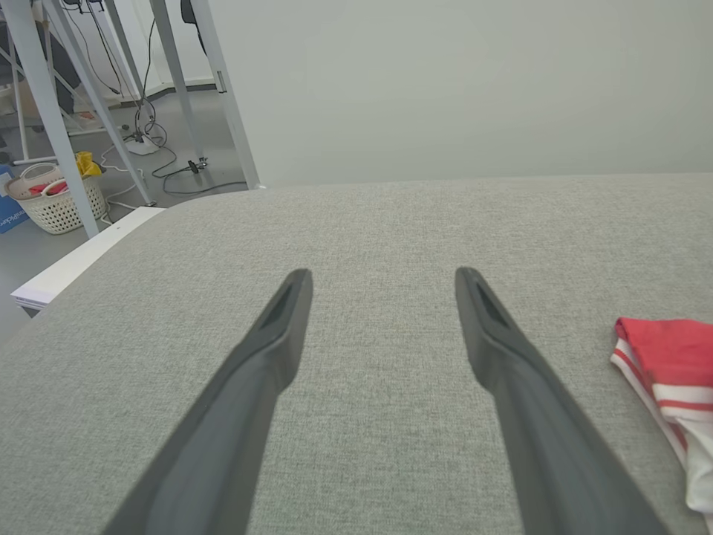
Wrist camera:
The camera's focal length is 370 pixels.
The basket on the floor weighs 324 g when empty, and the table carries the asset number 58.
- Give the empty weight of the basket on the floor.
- The basket on the floor weighs 324 g when empty.
- Let me know the depth of the plain pale wall @ (x=525, y=74).
- about 0.515 meters
- Depth of the surface at (x=455, y=140) from the viewer?
- about 0.599 meters
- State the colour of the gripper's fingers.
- The gripper's fingers are dark grey.
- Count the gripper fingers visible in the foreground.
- There are two gripper fingers.
- How long would a straight line from the plain pale wall @ (x=525, y=74) to the surface at (x=630, y=201) be?
- about 0.299 meters
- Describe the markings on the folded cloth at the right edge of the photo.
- The cloth has red and white bands, with a thin red stripe running across the white.
